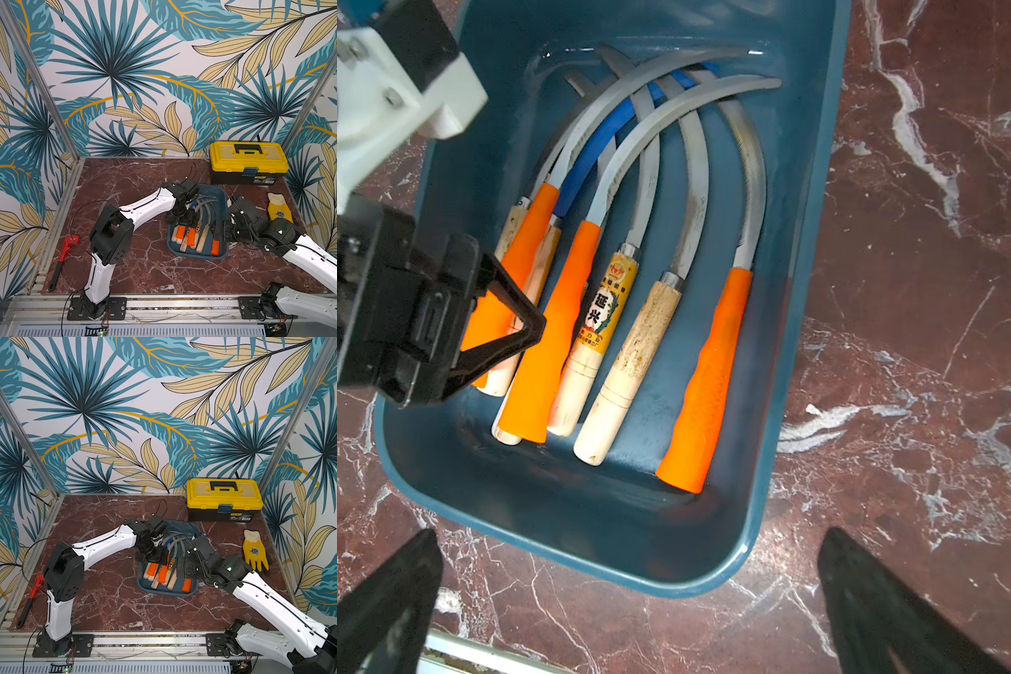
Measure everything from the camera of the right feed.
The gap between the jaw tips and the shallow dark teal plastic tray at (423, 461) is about 22.2 centimetres.
